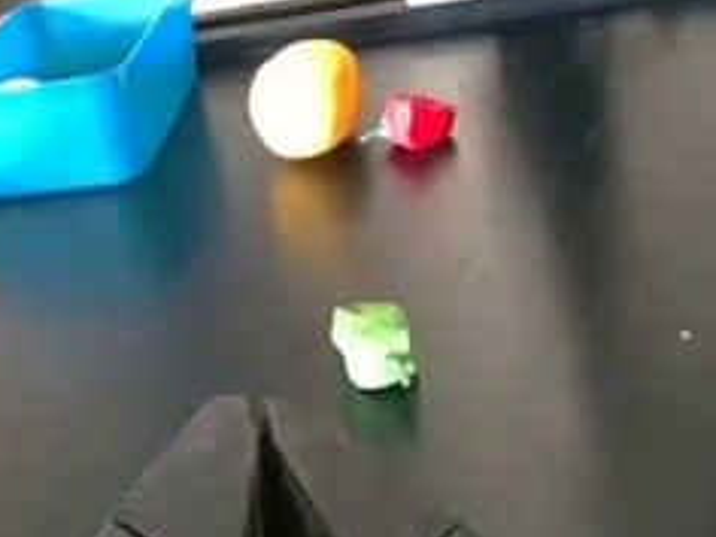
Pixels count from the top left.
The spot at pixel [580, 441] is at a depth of 30.8 centimeters.
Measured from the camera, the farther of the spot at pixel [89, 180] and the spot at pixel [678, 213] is the spot at pixel [89, 180].
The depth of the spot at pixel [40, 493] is 31.3 centimeters.
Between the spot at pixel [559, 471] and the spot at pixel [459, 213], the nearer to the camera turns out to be the spot at pixel [559, 471].
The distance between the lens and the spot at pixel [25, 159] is 50.1 centimeters.
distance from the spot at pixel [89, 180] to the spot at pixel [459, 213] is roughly 19.8 centimeters
